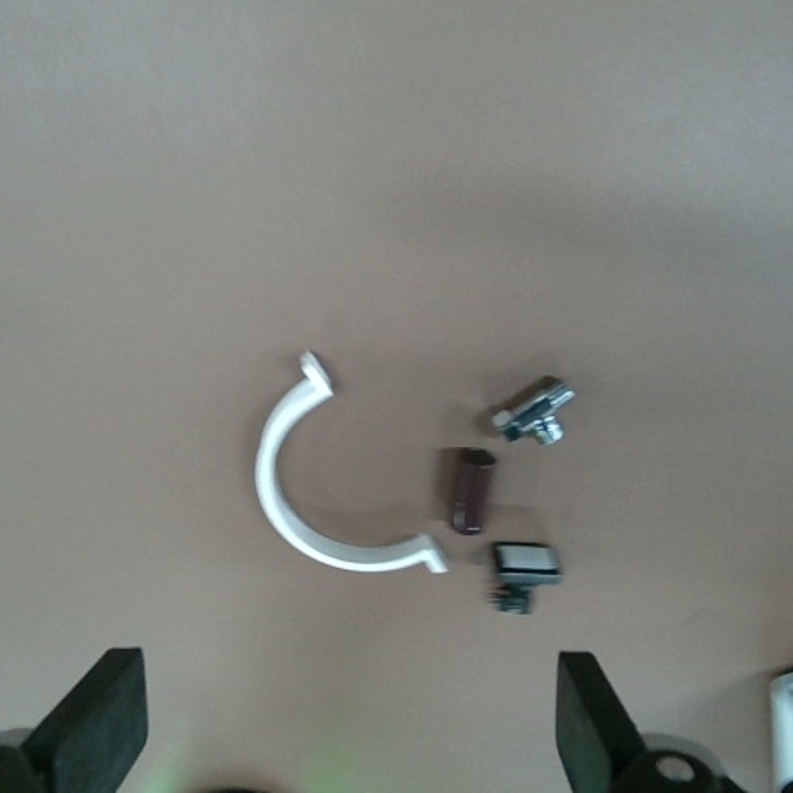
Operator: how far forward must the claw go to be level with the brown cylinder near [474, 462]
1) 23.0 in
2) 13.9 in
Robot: 2) 13.9 in
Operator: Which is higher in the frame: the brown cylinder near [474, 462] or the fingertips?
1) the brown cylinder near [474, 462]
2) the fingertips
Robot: 1) the brown cylinder near [474, 462]
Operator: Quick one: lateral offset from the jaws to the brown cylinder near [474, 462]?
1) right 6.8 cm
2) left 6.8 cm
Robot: 1) right 6.8 cm
